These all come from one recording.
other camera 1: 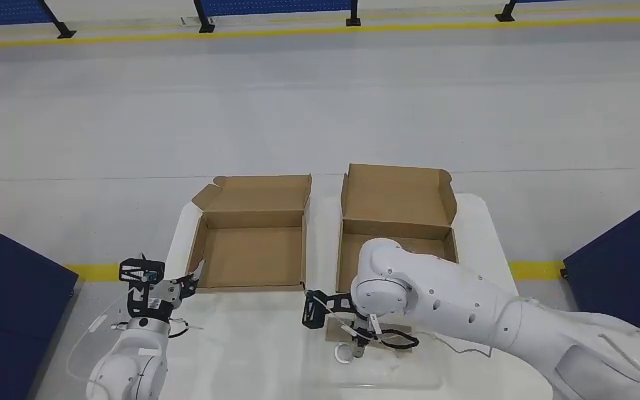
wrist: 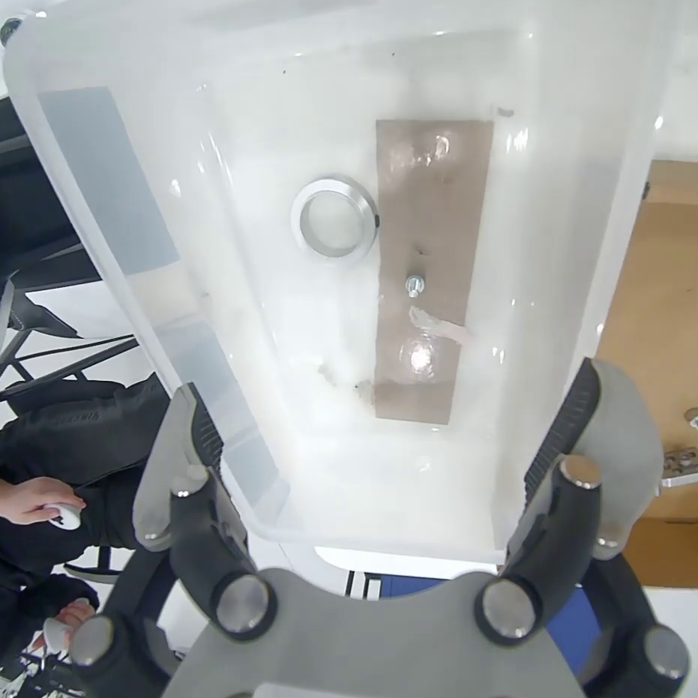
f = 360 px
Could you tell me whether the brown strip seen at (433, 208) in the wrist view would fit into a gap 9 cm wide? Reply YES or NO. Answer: YES
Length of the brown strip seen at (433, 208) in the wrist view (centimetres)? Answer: 21 cm
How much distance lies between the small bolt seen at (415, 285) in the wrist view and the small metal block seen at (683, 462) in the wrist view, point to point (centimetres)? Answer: 26 cm
